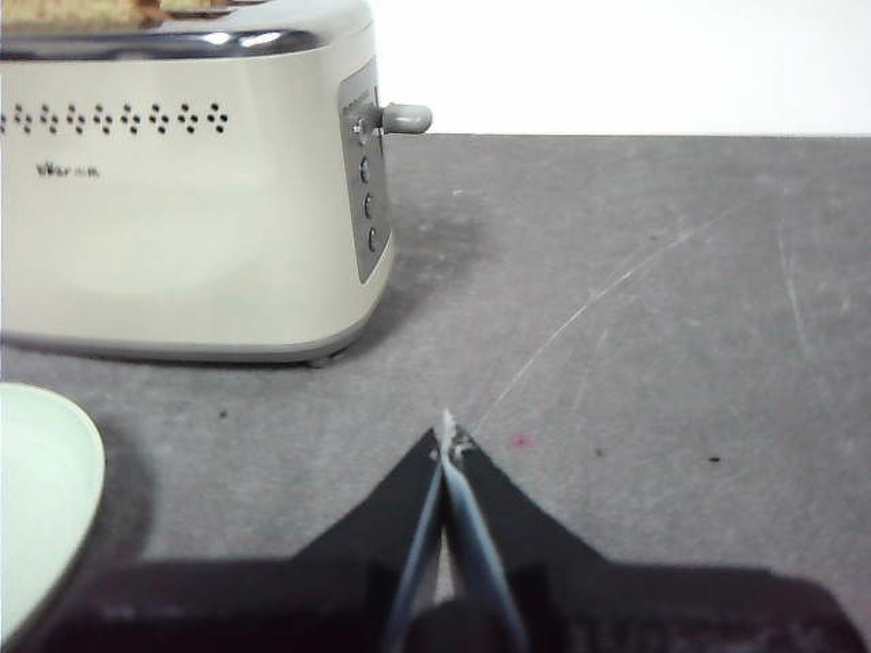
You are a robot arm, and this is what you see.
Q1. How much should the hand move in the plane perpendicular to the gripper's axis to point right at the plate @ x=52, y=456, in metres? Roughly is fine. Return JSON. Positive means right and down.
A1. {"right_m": -0.18, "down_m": 0.08}

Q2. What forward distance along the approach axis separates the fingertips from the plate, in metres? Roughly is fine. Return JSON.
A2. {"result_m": 0.12}

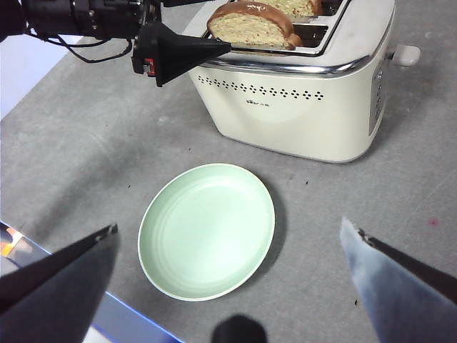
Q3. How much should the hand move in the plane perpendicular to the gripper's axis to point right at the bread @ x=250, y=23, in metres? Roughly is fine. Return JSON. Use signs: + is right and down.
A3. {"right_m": 0.02, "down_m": -0.09}

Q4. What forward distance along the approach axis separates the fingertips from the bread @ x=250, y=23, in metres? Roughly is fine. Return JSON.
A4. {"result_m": 0.27}

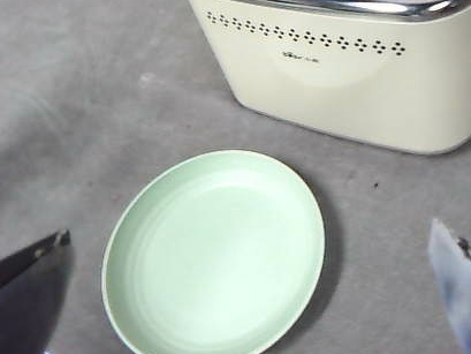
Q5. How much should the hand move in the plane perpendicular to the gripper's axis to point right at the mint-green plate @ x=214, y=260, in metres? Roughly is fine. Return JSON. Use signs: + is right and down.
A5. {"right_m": -0.04, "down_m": 0.19}

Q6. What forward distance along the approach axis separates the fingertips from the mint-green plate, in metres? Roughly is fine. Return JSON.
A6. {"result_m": 0.28}

